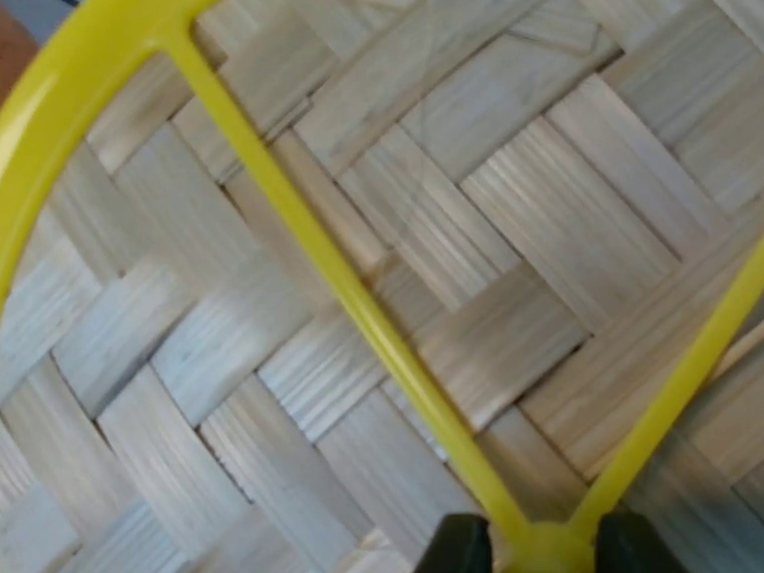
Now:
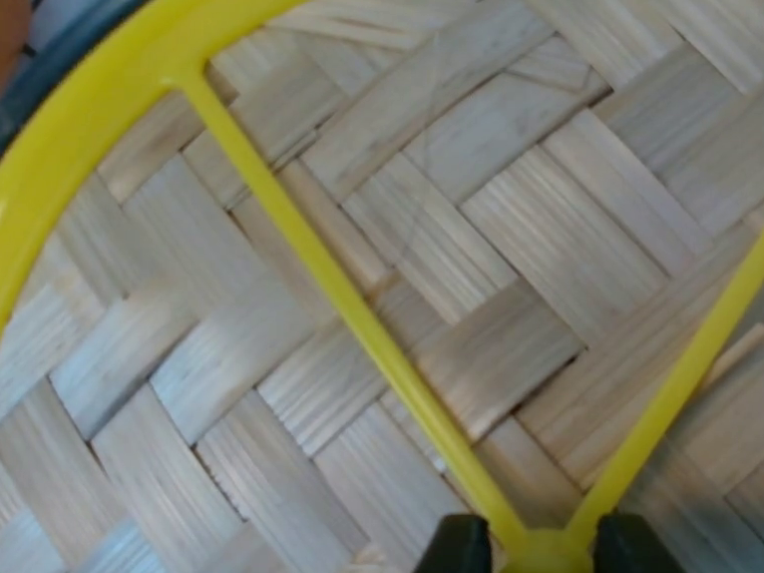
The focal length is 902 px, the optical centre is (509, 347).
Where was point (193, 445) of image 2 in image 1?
[197, 427]
